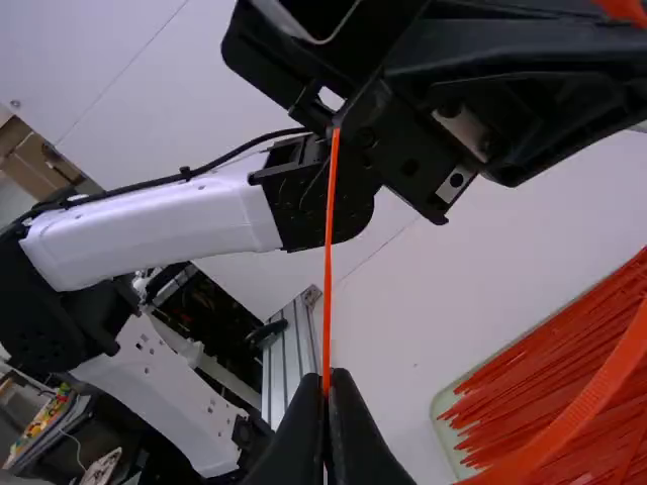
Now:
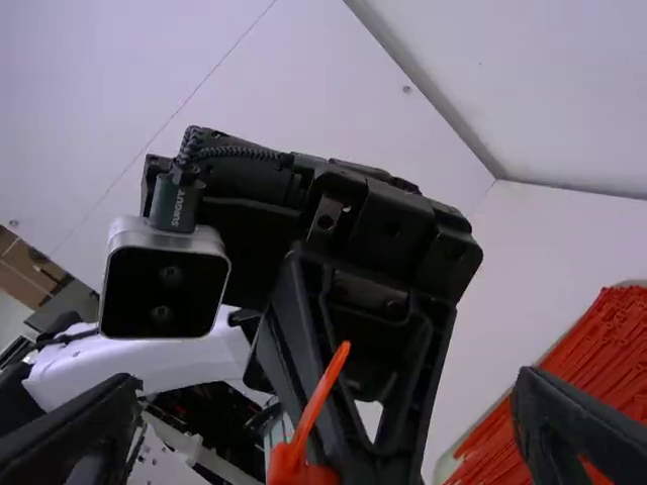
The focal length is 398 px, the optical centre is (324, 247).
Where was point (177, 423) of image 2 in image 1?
[181, 330]
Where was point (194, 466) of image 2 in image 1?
[195, 369]
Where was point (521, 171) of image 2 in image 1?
hidden
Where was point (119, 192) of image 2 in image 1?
[129, 81]
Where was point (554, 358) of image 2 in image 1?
[579, 307]
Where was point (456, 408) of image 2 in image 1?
[463, 346]
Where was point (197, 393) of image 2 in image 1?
[202, 303]
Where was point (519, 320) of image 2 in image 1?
[545, 266]
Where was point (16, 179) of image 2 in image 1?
[16, 53]
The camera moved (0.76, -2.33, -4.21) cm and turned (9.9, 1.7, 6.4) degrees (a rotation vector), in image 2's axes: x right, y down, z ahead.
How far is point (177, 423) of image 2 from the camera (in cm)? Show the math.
Match in image 1: (181, 330)
Lens distortion: small
With the camera's turn undone = (181, 330) rotated by (-9.9, -1.7, -6.4) degrees = (174, 424)
Shift in x = 174 - 177 = -3 px, too small to triangulate
Estimated depth ≈ 176.5 cm
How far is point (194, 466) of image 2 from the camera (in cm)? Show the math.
Match in image 1: (195, 369)
Lens distortion: small
With the camera's turn undone = (195, 369) rotated by (-9.9, -1.7, -6.4) degrees = (191, 467)
Shift in x = 191 - 194 = -3 px, too small to triangulate
Estimated depth ≈ 114.5 cm
